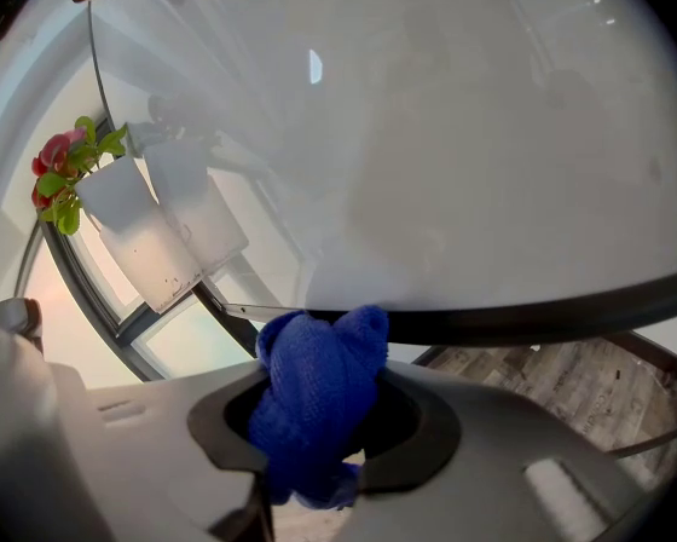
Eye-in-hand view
[request] In this photo, does point [281, 376] lie less than 40 mm from the point the shot was taken from? Yes or no?
[reply] No.
[request] Check: point [156, 246] nearer than 61 mm to camera? Yes or no?
[reply] No.
[request] What's the distance from my viewpoint to point [202, 313]?
[reply] About 673 mm.
[request] Which is nearer to us in this shot, point [364, 407] or point [189, 267]?
[reply] Point [364, 407].
